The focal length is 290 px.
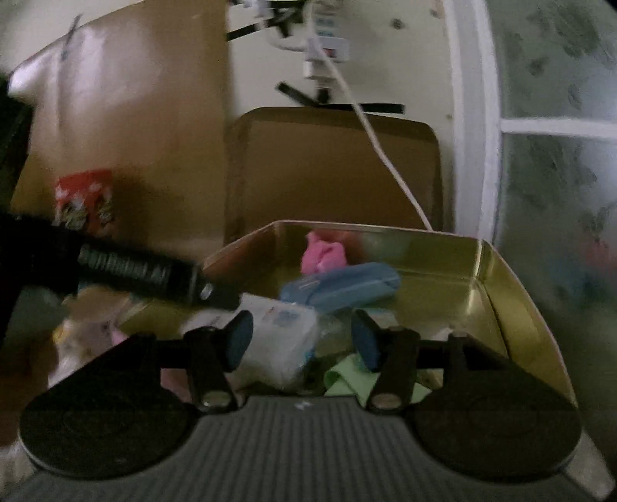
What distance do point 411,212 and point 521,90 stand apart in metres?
0.27

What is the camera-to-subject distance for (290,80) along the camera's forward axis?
40.4cm

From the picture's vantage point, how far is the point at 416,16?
35.6 cm

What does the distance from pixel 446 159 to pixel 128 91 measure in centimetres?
57.9

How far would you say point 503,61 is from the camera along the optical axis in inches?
11.41

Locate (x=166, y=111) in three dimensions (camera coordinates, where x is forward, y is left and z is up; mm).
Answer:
(407, 230, 236)

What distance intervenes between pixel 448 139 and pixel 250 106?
1.122ft

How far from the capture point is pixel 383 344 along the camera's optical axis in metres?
0.10

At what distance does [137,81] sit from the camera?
1.261ft

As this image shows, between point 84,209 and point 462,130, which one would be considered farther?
point 462,130

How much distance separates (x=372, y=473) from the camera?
1.55 inches

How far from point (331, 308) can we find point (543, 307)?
0.986 ft

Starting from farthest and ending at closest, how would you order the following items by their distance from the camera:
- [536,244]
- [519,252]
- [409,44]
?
1. [409,44]
2. [519,252]
3. [536,244]

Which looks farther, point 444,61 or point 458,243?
point 444,61

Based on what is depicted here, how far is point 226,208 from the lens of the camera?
0.46 m

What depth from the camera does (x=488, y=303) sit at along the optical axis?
0.869 ft

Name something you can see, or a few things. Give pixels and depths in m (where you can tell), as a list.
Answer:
- red carton [85, 200]: 0.358 m
- tissue pack [280, 341]

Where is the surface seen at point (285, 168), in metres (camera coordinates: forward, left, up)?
(0.425, 0.025, 0.125)
